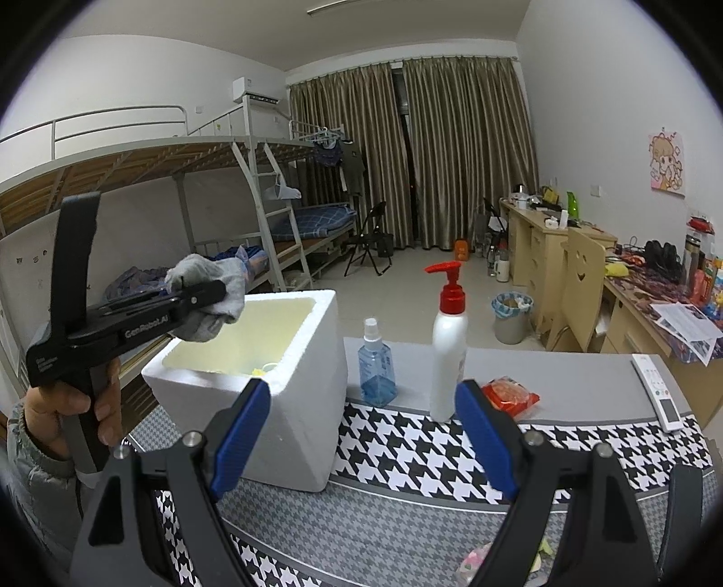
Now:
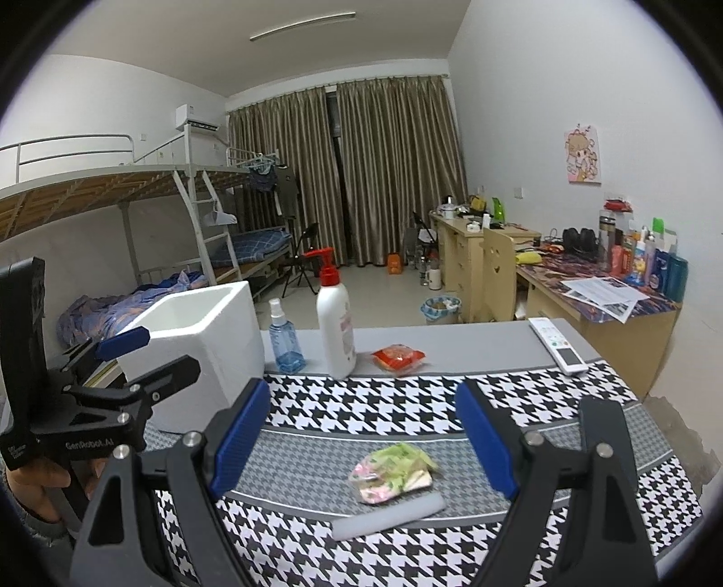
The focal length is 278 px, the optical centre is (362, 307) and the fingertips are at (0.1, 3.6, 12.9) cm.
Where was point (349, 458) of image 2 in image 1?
[455, 534]
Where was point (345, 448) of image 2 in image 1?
[450, 519]
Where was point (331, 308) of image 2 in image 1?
[453, 343]
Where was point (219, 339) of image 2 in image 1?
[303, 392]
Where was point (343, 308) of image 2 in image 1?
[464, 342]
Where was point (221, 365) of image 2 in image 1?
[305, 430]
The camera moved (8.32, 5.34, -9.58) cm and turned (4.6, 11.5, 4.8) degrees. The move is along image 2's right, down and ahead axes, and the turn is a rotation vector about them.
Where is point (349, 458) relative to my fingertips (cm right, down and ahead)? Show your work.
Match in image 1: (455, 534)
Lens distortion: too large to triangulate
Depth by eye ≈ 28.1 cm
Right of the camera ≈ -1.4 cm
Down from the camera ≈ 17.1 cm
Offset = (right, down, depth) - fingertips = (-1.4, 17.1, 28.1) - (0.1, 3.6, 12.9) = (-1.5, 13.5, 15.2) cm
Between the fingers? no
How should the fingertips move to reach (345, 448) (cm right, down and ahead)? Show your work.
Match in image 1: (450, 519)
Lens distortion: too large to triangulate
Depth by eye ≈ 29.7 cm
Right of the camera ≈ -2.0 cm
Down from the camera ≈ 16.5 cm
Offset = (right, down, depth) - fingertips = (-2.0, 16.5, 29.7) - (0.1, 3.6, 12.9) = (-2.1, 12.9, 16.8) cm
Between the fingers? no
